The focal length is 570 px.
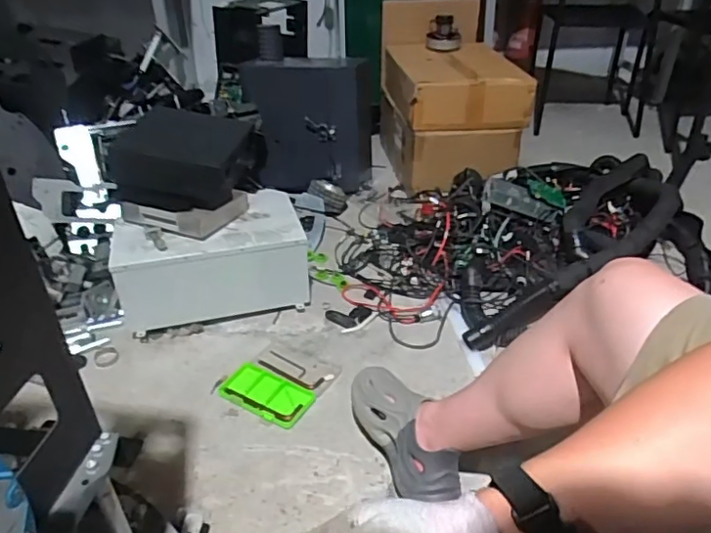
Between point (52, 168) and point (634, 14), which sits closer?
point (52, 168)

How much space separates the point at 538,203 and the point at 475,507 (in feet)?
4.250

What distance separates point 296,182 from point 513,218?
725 mm

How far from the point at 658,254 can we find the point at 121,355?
142.5 cm

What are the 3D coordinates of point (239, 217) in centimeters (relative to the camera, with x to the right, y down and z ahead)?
(-28.1, -11.8, 137.6)

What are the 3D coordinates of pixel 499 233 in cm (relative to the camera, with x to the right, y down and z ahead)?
(37.8, -8.7, 149.7)

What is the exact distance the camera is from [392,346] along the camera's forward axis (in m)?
1.295

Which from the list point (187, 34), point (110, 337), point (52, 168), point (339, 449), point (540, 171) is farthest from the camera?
point (187, 34)

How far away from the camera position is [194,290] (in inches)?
51.06

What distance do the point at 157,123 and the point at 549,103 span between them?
1824 mm

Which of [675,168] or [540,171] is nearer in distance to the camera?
[540,171]

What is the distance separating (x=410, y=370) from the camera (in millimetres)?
1224

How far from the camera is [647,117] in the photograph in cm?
246.8

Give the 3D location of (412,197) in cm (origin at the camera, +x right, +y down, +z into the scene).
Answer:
(18.2, -22.3, 183.0)

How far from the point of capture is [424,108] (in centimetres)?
169.3

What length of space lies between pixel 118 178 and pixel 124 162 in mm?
46

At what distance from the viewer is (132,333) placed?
1.311 metres

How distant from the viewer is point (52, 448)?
503mm

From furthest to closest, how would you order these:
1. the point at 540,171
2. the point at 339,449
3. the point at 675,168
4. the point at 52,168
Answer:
the point at 675,168
the point at 540,171
the point at 52,168
the point at 339,449

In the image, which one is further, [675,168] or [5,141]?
[675,168]

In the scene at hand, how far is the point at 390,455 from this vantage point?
3.205 ft

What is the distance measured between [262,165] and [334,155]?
23.4cm

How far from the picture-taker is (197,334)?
132.3 cm
